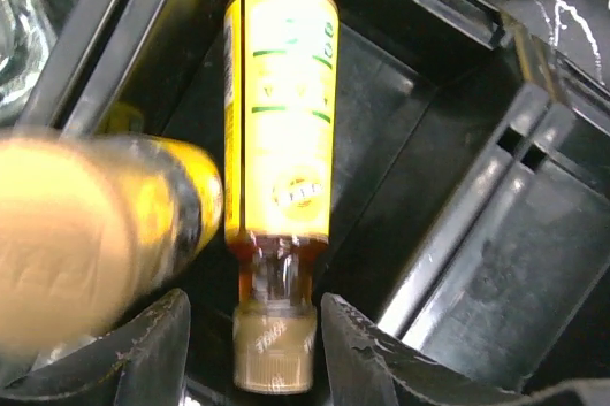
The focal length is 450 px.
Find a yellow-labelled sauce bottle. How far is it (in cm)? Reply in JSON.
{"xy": [46, 230], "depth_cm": 5.6}
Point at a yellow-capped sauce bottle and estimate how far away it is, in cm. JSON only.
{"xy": [281, 20], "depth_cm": 15.1}
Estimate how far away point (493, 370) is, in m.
0.229
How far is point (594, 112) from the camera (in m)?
0.171
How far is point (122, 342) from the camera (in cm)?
9.5
